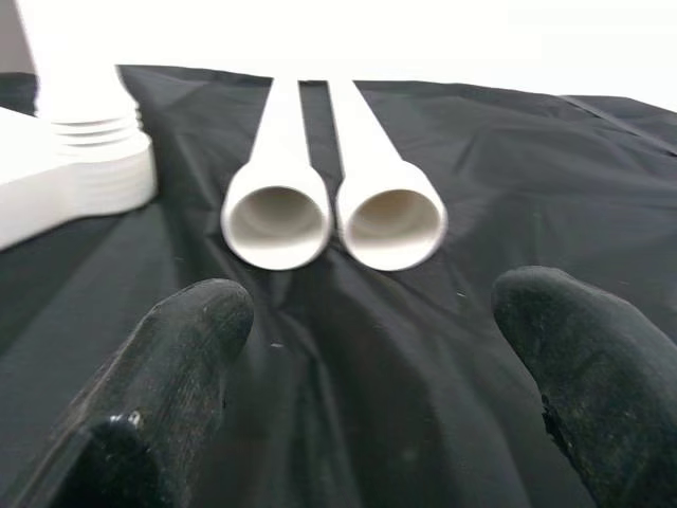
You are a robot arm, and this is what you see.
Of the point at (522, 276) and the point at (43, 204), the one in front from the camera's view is the point at (522, 276).
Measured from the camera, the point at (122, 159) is 20.6 centimeters away.
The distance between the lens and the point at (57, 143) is 19.8 centimeters.
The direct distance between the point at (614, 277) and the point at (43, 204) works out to 26.1 centimeters.
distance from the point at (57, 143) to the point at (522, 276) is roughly 20.8 centimeters
